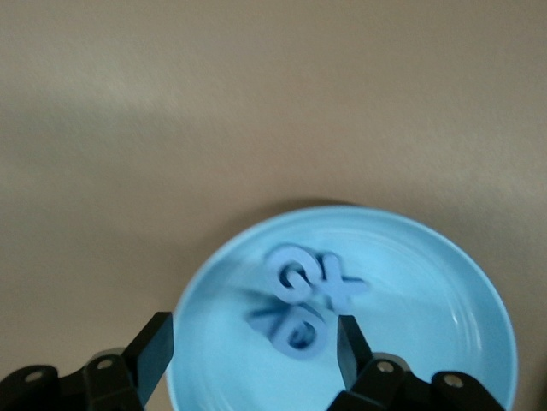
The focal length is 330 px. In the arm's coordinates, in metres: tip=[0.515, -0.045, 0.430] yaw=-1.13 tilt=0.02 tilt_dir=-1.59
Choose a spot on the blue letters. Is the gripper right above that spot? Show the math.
Blue letters: at (303, 300)
Where the gripper would land: (258, 300)
Error right in the image ≈ 0.028 m
Error up in the image ≈ 0.001 m
Image right, in the arm's axes = (cos(yaw), sin(yaw)) = (cos(-1.13), sin(-1.13)) = (0.427, -0.904)
Image up, in the arm's axes = (-sin(yaw), cos(yaw)) = (0.904, 0.427)
Move = error right * image right + error up * image up = 0.028 * (0.427, -0.904) + 0.001 * (0.904, 0.427) = (0.013, -0.025) m
Target = tip + move = (0.515, -0.045) + (0.013, -0.025) = (0.528, -0.070) m
Length of the move = sqrt(0.013^2 + (-0.025)^2) = 0.028 m
Lined up (within 0.02 m)? 0.028 >= 0.02, so no
